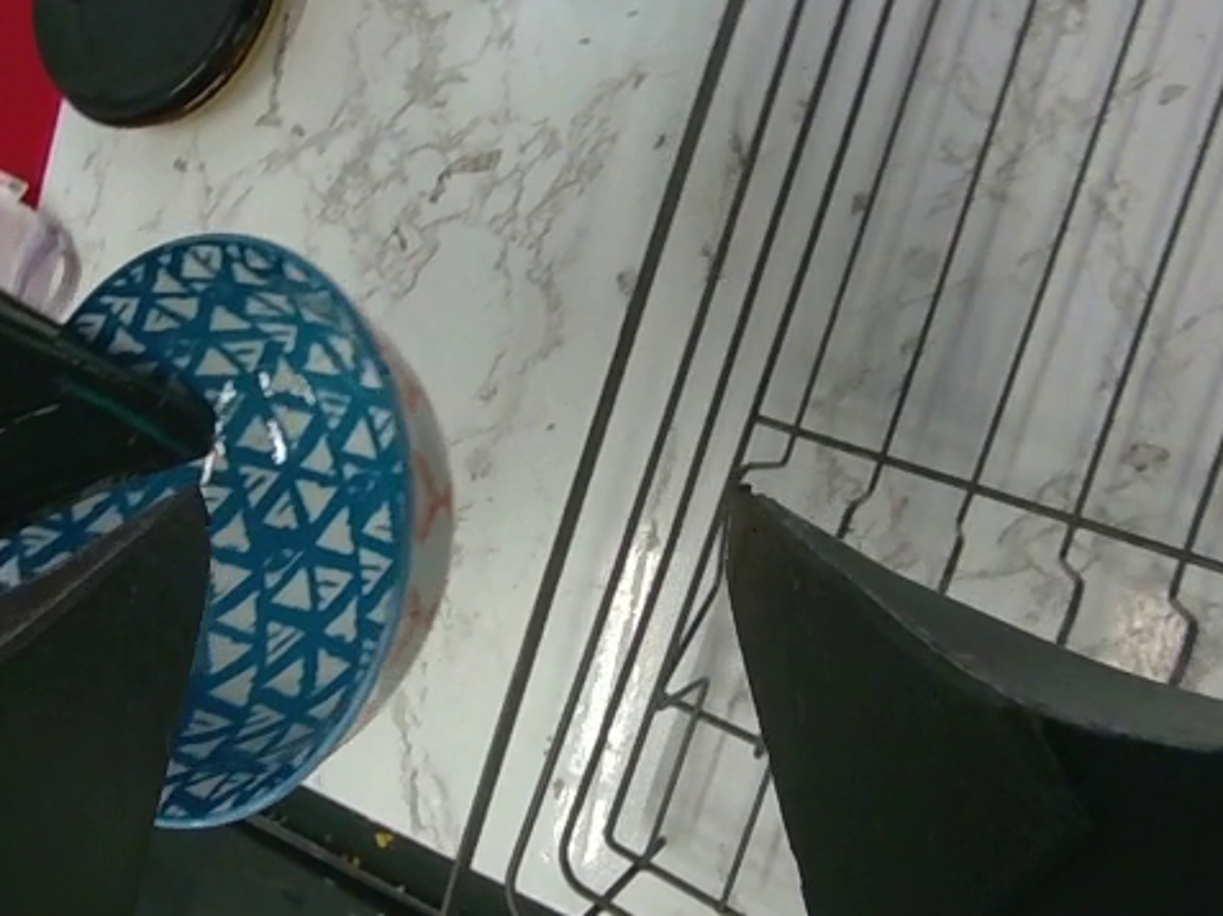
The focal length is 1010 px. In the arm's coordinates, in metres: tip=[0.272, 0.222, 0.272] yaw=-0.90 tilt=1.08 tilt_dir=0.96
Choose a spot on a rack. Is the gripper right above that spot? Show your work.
Rack: at (667, 247)
Where the gripper would land: (798, 516)
Error right in the picture: about -0.045 m
Error up in the picture: about 0.109 m
Picture right, in the arm's axes = (cos(yaw), sin(yaw)) = (cos(-0.90), sin(-0.90)) = (0.622, -0.783)
Picture up, in the arm's axes = (-sin(yaw), cos(yaw)) = (0.783, 0.622)
Move = error right * picture right + error up * picture up = -0.045 * (0.622, -0.783) + 0.109 * (0.783, 0.622) = (0.057, 0.103) m
New position = tip + move = (0.272, 0.222) + (0.057, 0.103) = (0.329, 0.325) m
Length of the move = sqrt(0.057^2 + 0.103^2) = 0.118 m
Lined up (within 0.02 m)? 0.118 >= 0.02, so no
